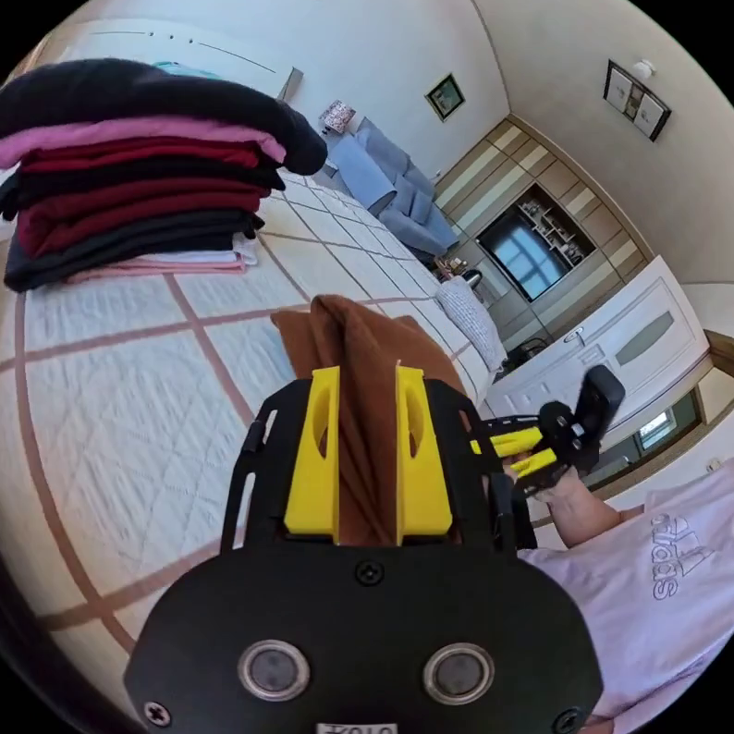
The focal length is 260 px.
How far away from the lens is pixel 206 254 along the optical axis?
0.869ft

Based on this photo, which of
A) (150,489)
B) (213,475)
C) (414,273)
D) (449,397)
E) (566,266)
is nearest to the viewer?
(449,397)

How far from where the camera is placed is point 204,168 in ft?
0.581

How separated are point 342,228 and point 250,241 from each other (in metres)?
0.456

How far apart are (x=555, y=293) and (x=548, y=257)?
0.528m

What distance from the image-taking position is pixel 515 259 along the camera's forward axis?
3.170 meters

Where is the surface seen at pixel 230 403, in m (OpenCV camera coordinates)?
(-0.123, 0.032, 0.213)

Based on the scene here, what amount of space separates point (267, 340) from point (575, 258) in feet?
13.733

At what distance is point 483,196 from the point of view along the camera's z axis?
307.9 cm

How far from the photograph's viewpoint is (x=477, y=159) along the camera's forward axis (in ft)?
9.566

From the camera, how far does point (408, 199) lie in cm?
264.0

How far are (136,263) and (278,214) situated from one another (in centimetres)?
38.7

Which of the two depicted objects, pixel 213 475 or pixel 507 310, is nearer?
pixel 213 475

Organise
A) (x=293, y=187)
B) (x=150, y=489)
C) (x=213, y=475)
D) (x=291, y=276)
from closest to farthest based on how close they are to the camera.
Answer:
(x=150, y=489) → (x=213, y=475) → (x=291, y=276) → (x=293, y=187)

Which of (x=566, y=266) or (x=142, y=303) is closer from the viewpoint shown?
(x=142, y=303)

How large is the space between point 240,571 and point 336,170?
2494 millimetres

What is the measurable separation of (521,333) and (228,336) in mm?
3873

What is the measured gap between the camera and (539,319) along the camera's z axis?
10.299ft

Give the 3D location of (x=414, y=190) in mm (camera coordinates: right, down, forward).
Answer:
(579, -2091, 2655)

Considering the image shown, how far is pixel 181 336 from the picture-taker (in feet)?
0.704

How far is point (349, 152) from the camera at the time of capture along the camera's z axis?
1.739 m

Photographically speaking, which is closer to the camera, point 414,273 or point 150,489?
point 150,489

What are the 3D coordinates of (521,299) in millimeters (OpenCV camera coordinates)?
(2172, -958, 3206)
